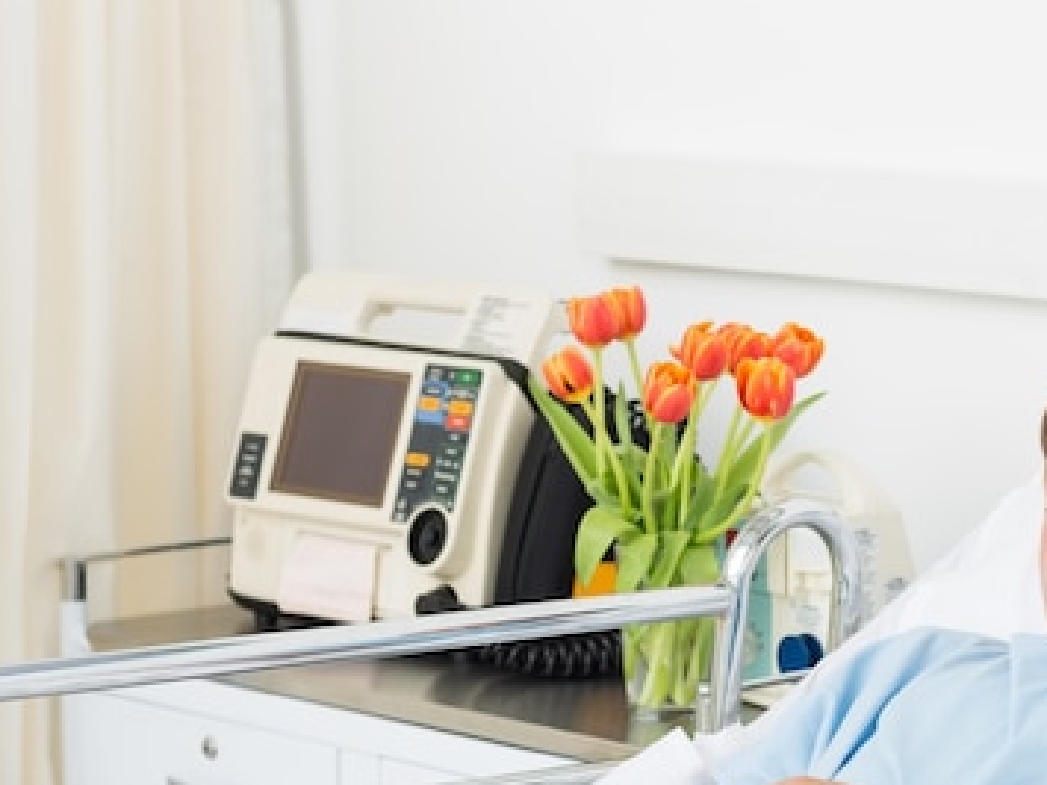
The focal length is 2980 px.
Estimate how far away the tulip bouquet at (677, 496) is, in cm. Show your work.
Edge pixels: (789, 323), (637, 707)
Actual size ≈ 38.3 cm
Size in the image = √((789 - 637)² + (707 - 323)²) = 413 px
Distance = focal length · actual size / size in the image = 2980 · 38.3 / 413 = 276.4 cm
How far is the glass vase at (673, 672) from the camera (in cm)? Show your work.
Edge pixels: (668, 621), (668, 714)
Actual size ≈ 8.5 cm
Size in the image = 714 - 621 = 93 px
Distance = focal length · actual size / size in the image = 2980 · 8.5 / 93 = 272.4 cm
